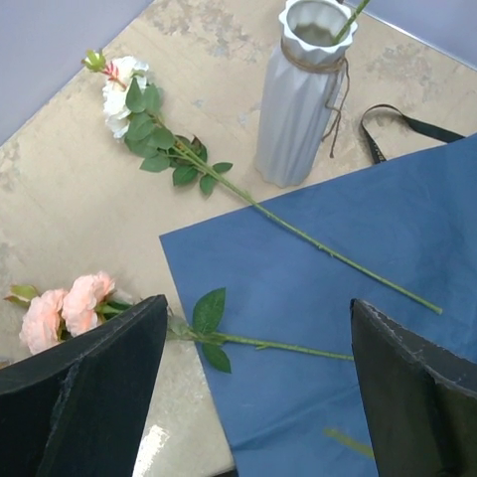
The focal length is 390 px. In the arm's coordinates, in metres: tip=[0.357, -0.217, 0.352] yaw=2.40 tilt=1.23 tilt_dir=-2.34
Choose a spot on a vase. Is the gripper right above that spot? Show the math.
Vase: pixel (301, 110)
Going straight down, the gripper lands at: (245, 368)
Gap right in the image ≈ 0.049 m
Gap up in the image ≈ 0.243 m
Image right, in the arm's axes = (cos(yaw), sin(yaw)) = (cos(2.40), sin(2.40)) = (-0.737, 0.675)
Image up, in the arm's axes = (-sin(yaw), cos(yaw)) = (-0.675, -0.737)
Move = gap right × image right + gap up × image up = 0.049 × (-0.737, 0.675) + 0.243 × (-0.675, -0.737) = (-0.200, -0.146) m
Goal = tip + move = (0.357, -0.217) + (-0.200, -0.146) = (0.157, -0.363) m
Length of the move = √((-0.200)² + (-0.146)²) = 0.248 m
Lined up (within 0.02 m)? 0.248 ≥ 0.02, so no
